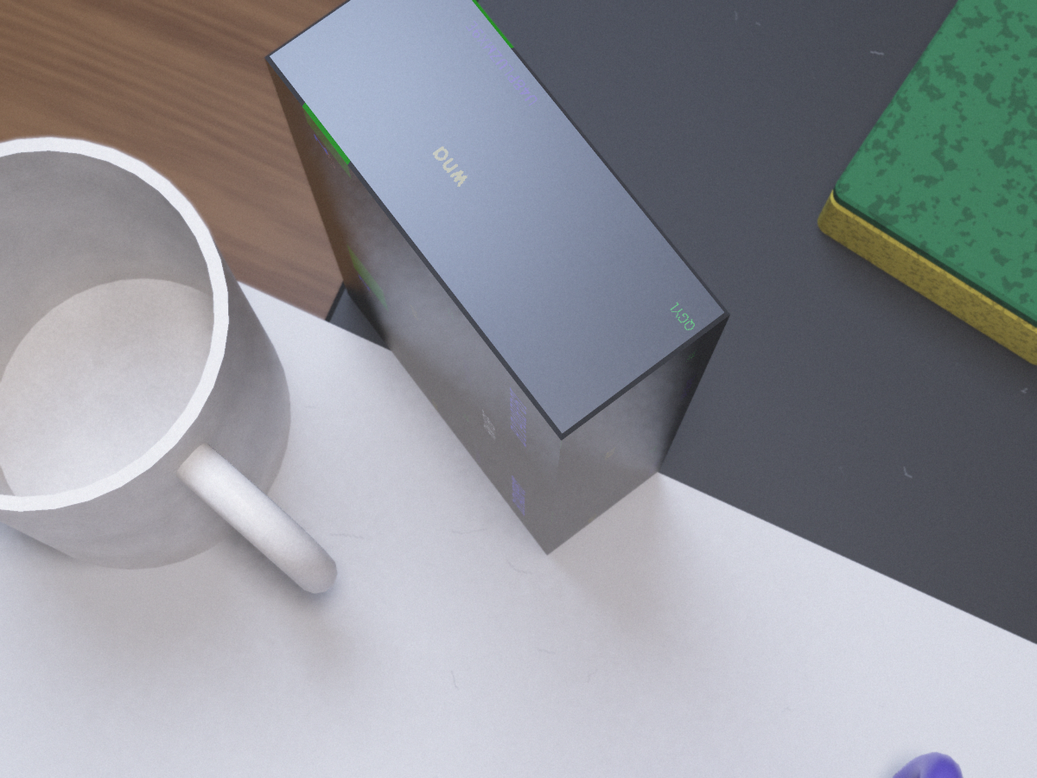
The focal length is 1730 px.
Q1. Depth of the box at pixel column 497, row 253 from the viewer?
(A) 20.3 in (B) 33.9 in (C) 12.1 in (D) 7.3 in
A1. C

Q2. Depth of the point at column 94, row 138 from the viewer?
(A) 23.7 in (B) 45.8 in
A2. B

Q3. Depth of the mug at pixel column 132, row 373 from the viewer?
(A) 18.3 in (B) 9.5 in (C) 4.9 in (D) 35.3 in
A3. A

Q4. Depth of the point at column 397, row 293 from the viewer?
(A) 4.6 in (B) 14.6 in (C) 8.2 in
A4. B

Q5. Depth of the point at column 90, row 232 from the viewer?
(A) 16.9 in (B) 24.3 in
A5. A

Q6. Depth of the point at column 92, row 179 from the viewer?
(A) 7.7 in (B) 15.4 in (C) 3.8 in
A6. B

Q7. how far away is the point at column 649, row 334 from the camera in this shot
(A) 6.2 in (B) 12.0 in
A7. B

